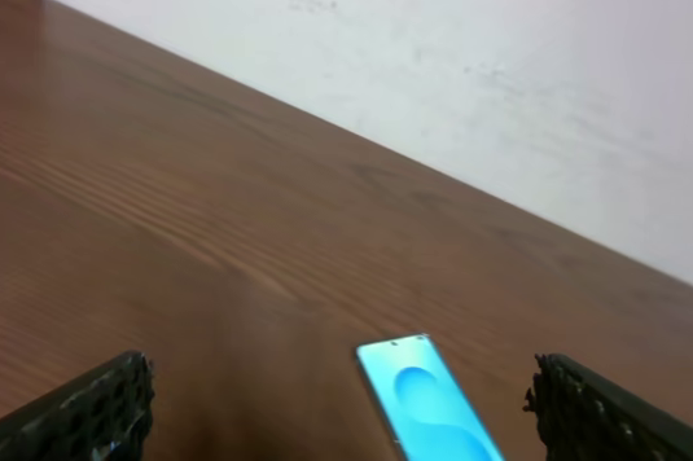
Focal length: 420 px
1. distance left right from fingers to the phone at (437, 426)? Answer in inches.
right by 2.5 inches
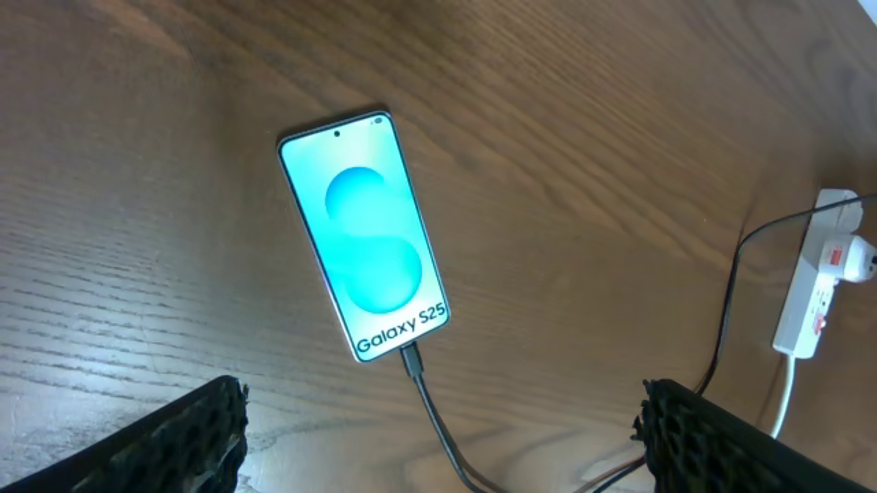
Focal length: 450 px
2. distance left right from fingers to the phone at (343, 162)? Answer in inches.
left by 2.2 inches
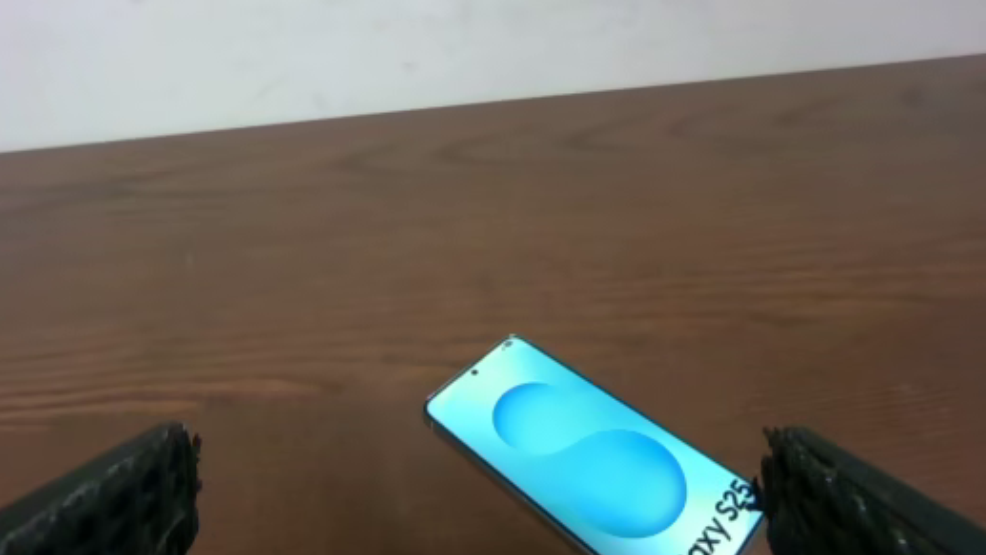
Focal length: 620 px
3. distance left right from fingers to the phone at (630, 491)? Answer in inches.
right by 2.5 inches
